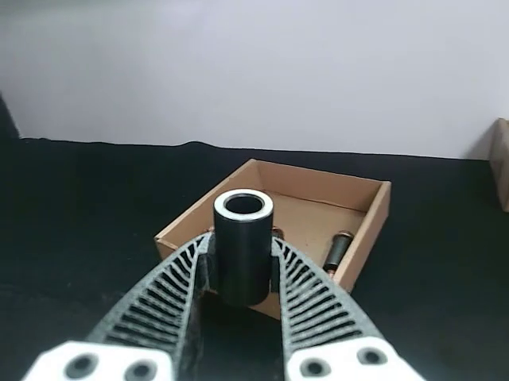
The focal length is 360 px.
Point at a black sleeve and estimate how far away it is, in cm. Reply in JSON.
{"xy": [242, 239], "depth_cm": 11.5}
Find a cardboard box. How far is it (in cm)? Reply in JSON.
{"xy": [368, 217], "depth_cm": 29.9}
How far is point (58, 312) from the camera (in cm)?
30.7
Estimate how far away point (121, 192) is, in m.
0.47
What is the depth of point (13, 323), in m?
0.31
